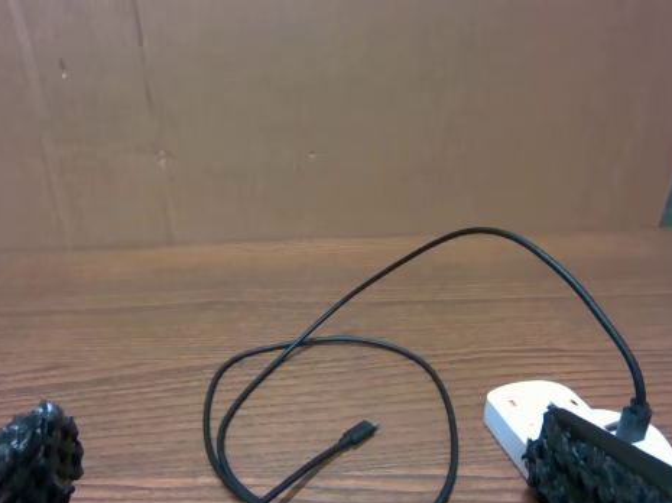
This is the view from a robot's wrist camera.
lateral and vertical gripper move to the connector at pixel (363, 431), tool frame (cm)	3.4 to the right, then 17.2 down
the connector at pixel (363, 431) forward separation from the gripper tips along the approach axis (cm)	17.3
